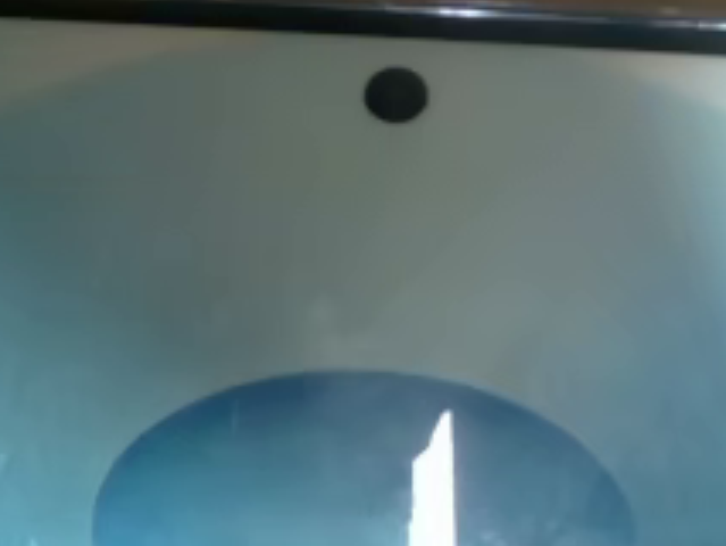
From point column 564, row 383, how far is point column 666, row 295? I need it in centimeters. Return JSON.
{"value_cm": 0.9}

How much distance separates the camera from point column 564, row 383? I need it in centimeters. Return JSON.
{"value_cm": 7.3}

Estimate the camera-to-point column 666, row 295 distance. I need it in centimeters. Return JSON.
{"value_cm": 6.8}

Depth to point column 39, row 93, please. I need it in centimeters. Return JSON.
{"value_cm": 6.1}

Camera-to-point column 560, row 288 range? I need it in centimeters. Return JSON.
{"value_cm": 6.8}

